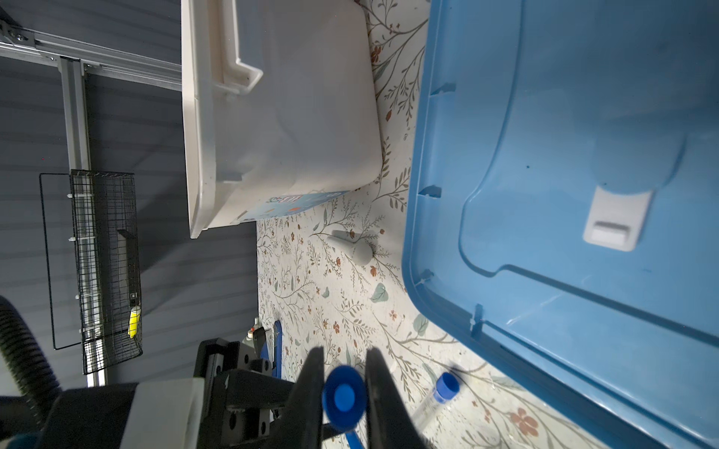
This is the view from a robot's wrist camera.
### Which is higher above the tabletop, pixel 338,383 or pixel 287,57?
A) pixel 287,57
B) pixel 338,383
B

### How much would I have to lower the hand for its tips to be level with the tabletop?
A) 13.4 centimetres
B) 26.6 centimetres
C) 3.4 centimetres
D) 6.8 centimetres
A

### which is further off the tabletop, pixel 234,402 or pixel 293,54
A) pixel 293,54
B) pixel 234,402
B

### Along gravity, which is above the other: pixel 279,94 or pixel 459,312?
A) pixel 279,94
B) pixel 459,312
A

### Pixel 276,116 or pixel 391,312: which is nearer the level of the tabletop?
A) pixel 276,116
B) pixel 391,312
B

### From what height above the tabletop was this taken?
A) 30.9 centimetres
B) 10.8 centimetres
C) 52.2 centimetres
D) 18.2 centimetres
D

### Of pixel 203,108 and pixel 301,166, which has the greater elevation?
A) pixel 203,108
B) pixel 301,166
A

